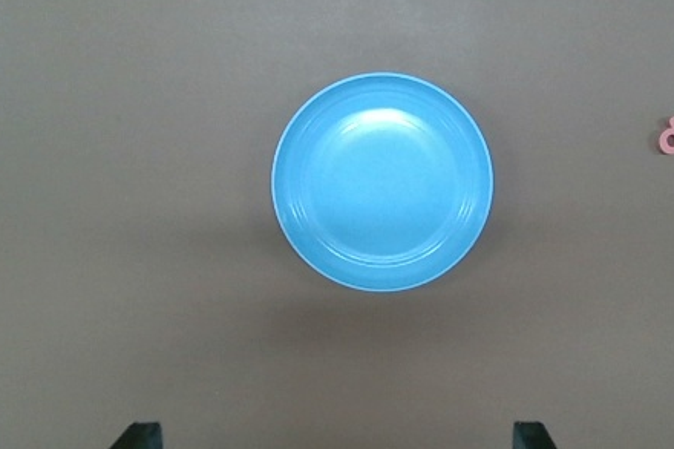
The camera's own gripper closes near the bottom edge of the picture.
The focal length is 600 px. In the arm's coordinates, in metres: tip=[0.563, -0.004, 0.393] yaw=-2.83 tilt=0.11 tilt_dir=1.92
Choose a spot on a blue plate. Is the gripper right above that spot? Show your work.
Blue plate: pixel (383, 181)
Spot straight below the gripper: (363, 191)
Offset right in the image ≈ 0.019 m
Offset up in the image ≈ 0.010 m
Image right, in the arm's axes = (cos(yaw), sin(yaw)) = (cos(-2.83), sin(-2.83)) = (-0.952, -0.307)
Image up, in the arm's axes = (-sin(yaw), cos(yaw)) = (0.307, -0.952)
Move = offset right × image right + offset up × image up = 0.019 × (-0.952, -0.307) + 0.010 × (0.307, -0.952) = (-0.015, -0.015) m
Target = tip + move = (0.563, -0.004) + (-0.015, -0.015) = (0.548, -0.019) m
Distance to move = √((-0.015)² + (-0.015)²) = 0.021 m
Lined up (within 0.02 m)? 0.021 ≥ 0.02, so no
